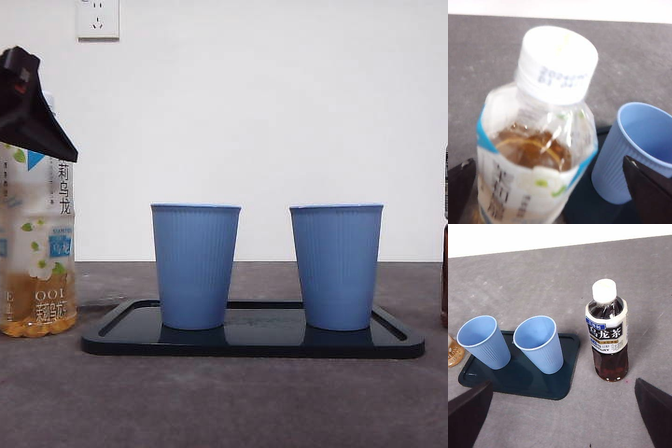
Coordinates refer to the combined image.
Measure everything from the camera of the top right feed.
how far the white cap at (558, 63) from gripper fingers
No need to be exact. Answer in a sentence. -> From the end effector fingertips to the white cap at (558, 63) it is 7 centimeters.
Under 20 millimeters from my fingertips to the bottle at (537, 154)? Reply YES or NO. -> NO
